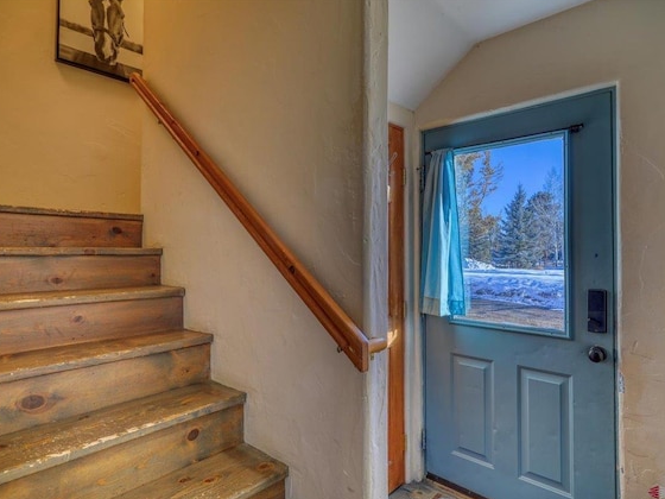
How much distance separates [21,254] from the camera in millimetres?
1354

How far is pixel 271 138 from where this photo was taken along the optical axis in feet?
4.16

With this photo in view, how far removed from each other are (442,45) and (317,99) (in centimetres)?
109

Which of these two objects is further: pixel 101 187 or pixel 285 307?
pixel 101 187

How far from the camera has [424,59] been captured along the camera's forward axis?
6.17ft

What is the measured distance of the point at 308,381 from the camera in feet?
3.78

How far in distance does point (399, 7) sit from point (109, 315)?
168cm

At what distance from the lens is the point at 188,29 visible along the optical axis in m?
1.59

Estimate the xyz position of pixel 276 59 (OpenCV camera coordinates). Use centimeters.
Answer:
(-18, -62, 125)

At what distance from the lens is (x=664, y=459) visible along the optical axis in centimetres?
144

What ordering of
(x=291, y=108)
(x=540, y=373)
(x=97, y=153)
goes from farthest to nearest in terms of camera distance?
1. (x=97, y=153)
2. (x=540, y=373)
3. (x=291, y=108)

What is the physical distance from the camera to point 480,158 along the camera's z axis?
196 centimetres

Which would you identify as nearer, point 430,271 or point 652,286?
point 652,286

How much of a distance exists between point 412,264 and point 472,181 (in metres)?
0.55

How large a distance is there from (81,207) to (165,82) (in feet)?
3.36

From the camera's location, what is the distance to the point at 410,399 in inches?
85.5

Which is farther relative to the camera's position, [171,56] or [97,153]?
[97,153]

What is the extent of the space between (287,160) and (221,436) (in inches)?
36.6

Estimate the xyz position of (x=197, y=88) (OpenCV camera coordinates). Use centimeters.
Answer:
(-54, -65, 156)

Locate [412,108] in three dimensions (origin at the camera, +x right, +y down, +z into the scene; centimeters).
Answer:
(46, -80, 215)

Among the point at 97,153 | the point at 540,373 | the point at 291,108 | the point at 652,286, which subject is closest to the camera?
the point at 291,108

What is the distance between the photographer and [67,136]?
7.18 feet

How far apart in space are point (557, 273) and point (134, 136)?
2.55 m
